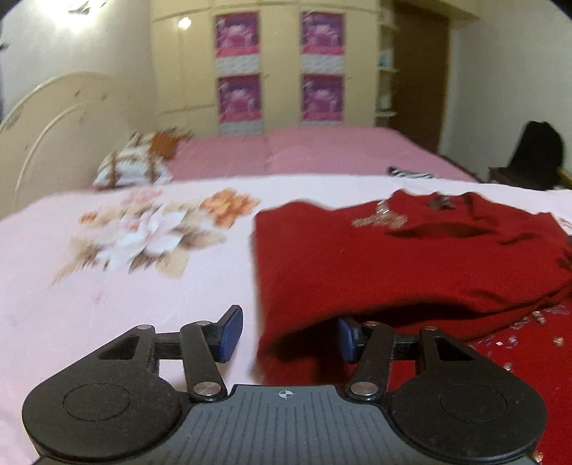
Need depth of the patterned pillow located at x=132, y=161 from the camera. Reply in plain English.
=> Roughly 1021 millimetres.
What's the spatial distance between the pink cover located at x=321, y=150 and the spot at x=295, y=352? Reply in plain English.
=> I'd say 1261 millimetres.
How much depth separates the floral bedsheet located at x=107, y=304 from the pink cover located at x=321, y=150? Reply in plain English.
=> Looks like 1087 millimetres.
Determine the distance from the patterned pillow located at x=132, y=161 to the floral bedsheet located at x=107, y=304. Reply in plain English.
=> approx 1128 millimetres
